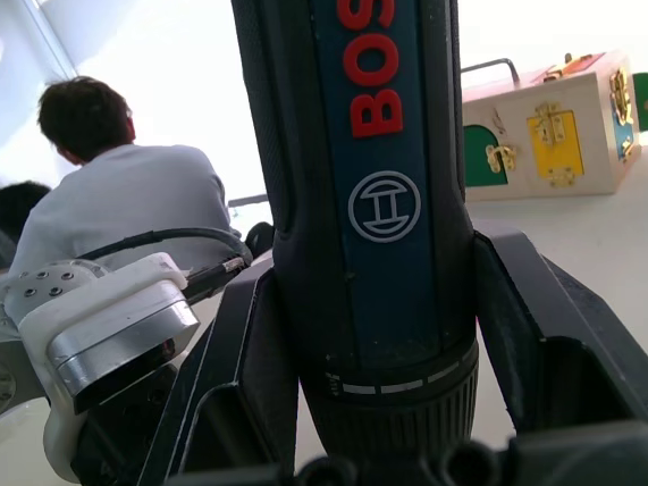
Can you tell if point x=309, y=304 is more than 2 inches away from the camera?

Yep.

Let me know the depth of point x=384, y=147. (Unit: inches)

2.5 inches.

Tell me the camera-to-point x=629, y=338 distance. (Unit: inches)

2.3 inches.

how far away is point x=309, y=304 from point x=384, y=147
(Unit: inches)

1.2 inches.

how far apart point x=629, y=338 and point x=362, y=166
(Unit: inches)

1.7 inches.

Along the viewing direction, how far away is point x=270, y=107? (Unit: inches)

2.6 inches.

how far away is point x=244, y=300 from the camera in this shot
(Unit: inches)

2.9 inches.

